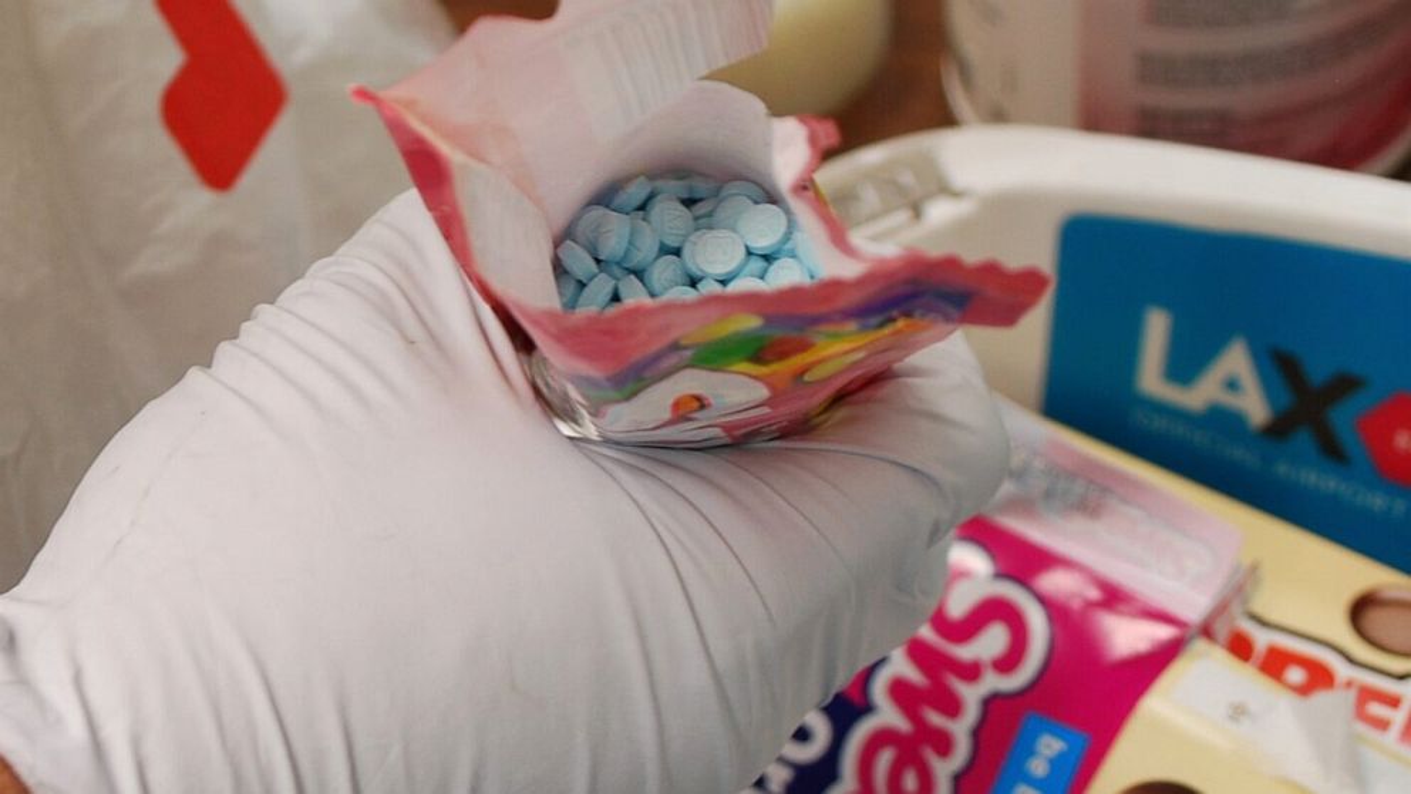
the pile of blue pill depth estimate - 31 centimetres
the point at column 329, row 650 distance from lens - 31 centimetres
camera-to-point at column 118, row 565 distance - 31 centimetres
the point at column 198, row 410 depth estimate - 33 centimetres
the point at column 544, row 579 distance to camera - 32 centimetres
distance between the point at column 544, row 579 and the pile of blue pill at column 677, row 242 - 5 centimetres
